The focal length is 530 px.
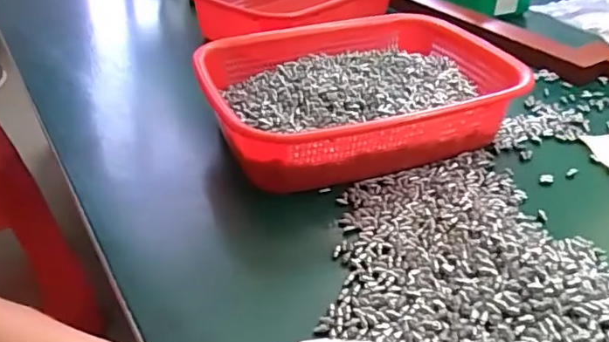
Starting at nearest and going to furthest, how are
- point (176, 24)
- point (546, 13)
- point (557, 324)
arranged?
point (557, 324) < point (546, 13) < point (176, 24)

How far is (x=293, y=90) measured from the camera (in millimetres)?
501

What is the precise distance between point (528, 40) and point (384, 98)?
0.309 metres

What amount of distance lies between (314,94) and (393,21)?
167mm

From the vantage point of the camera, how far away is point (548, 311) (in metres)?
0.344

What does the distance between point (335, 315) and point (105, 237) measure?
3.607 feet

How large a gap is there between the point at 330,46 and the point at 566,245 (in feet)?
1.042

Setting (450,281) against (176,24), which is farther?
(176,24)

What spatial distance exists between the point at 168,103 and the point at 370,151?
1269 millimetres

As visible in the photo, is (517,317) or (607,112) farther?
(607,112)

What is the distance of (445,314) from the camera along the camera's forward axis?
0.344 metres

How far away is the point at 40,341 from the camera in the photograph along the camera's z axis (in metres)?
0.279

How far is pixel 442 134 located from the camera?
46.3 centimetres

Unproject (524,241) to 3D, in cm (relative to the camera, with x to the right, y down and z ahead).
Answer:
(15.6, 5.0, 39.2)

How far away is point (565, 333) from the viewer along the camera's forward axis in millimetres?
334

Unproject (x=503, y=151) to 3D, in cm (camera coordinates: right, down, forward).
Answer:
(18.9, -1.9, 51.8)

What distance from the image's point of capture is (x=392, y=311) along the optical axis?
1.138ft

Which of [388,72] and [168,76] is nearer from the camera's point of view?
[388,72]

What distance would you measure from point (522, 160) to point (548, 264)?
0.157 metres

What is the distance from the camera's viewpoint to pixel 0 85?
217.3 centimetres

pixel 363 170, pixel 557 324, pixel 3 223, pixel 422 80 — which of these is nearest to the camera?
pixel 557 324

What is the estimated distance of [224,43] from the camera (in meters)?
0.532

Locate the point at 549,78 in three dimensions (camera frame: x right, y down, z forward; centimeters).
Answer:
(28.6, -10.9, 63.8)
